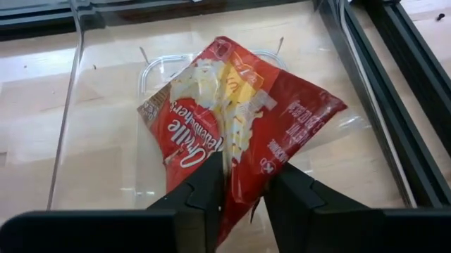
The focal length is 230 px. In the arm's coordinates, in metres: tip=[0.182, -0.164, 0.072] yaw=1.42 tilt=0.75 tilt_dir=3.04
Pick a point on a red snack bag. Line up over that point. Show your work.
Red snack bag: at (239, 120)
Going straight down, the gripper lands at: (246, 164)
Error right in the picture ≈ -0.003 m
Error up in the picture ≈ 0.014 m
Picture right, in the arm's axes = (cos(yaw), sin(yaw)) = (cos(1.42), sin(1.42)) = (0.150, 0.989)
Picture up, in the arm's axes = (-sin(yaw), cos(yaw)) = (-0.989, 0.150)
Move = error right × picture right + error up × picture up = -0.003 × (0.150, 0.989) + 0.014 × (-0.989, 0.150) = (-0.014, -0.001) m
New position = tip + move = (0.182, -0.164) + (-0.014, -0.001) = (0.168, -0.165) m
Length of the move = √((-0.014)² + (-0.001)²) = 0.014 m
Lined up before moving (within 0.02 m)? 0.014 < 0.02, so yes
